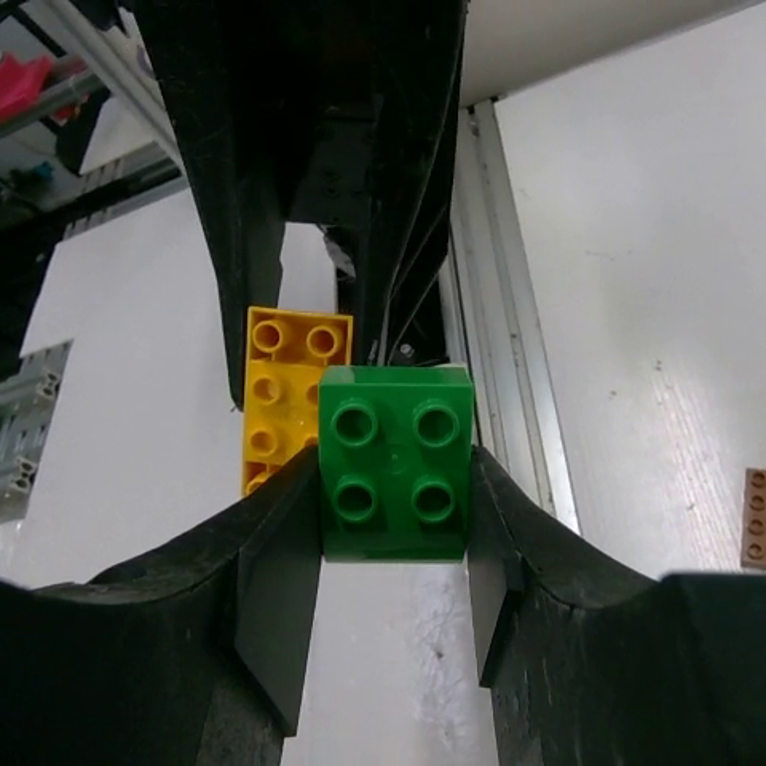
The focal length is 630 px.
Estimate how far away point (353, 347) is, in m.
0.189
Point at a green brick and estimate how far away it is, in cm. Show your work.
Pixel: (394, 423)
Opposite edges: (319, 463), (468, 463)
Size in the image = 468 - 319 = 149 px
Physical size: about 3.1 cm
Depth = focal length * physical size / size in the image = 630 * 3.1 / 149 = 13.1 cm
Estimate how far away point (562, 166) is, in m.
0.629
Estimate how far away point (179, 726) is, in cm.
6.4
